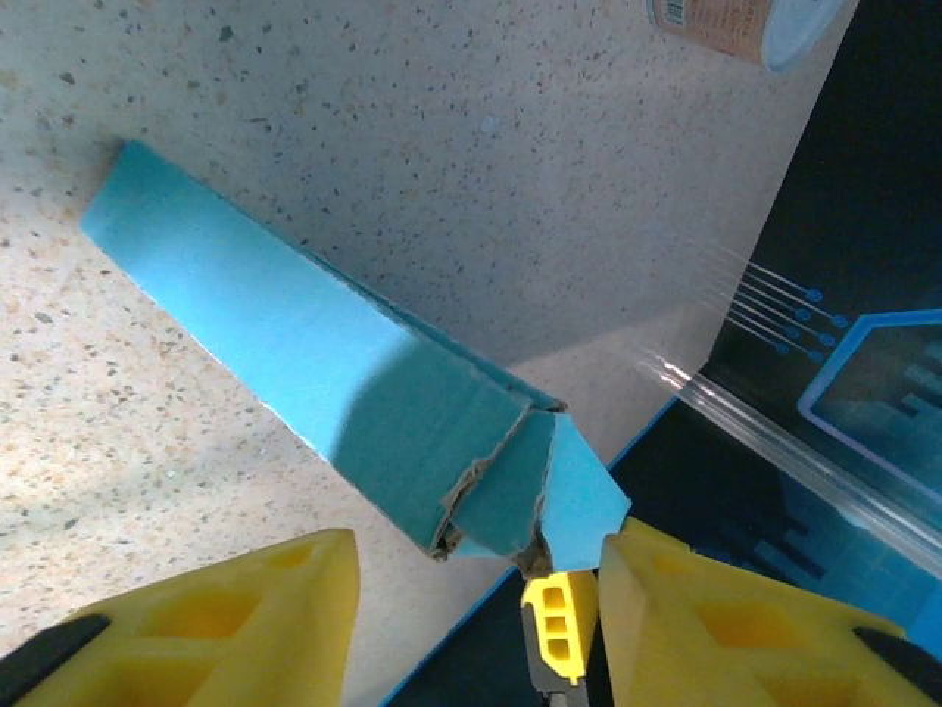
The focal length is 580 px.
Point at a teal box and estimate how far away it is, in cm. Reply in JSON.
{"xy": [468, 457], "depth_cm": 8.8}
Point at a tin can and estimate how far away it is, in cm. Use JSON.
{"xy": [770, 33], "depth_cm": 24.1}
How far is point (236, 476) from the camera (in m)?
0.257
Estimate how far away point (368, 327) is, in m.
0.102
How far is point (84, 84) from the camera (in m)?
0.135
